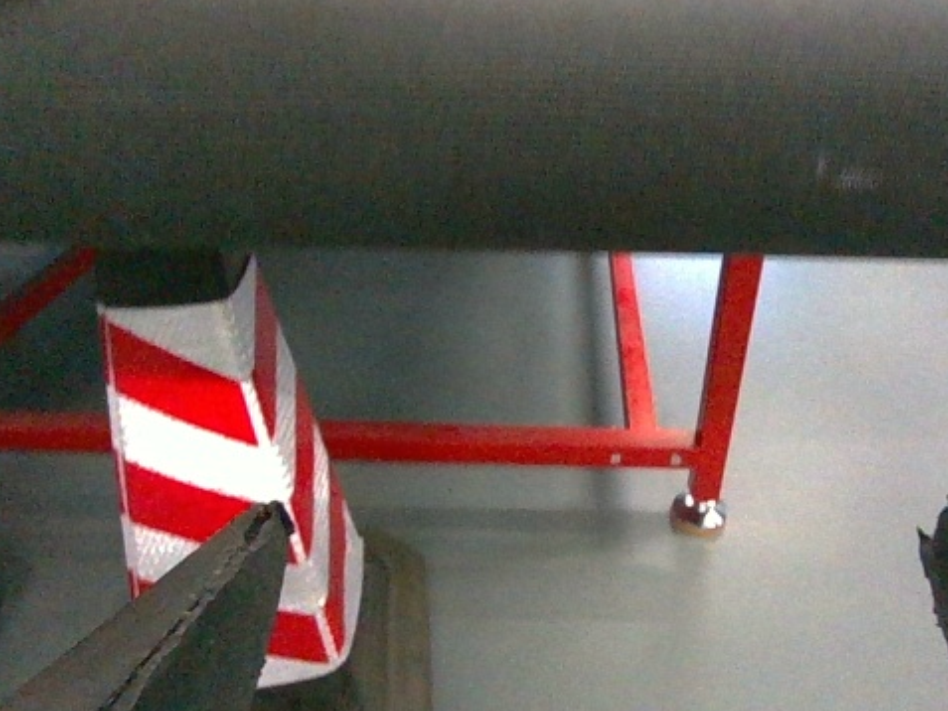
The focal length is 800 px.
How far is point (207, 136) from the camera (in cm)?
23.2
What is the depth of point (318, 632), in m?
0.792
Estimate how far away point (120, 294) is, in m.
0.630
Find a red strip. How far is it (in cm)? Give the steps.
Pixel: (191, 394)
Endpoints: (109, 356), (251, 423)
Size in pixels = √((251 − 109)² + (423 − 356)²) = 157 px
Physical size ≈ 12.4 cm
Distance = focal length × physical size / size in pixels = 800 × 12.4 / 157 = 63.2 cm
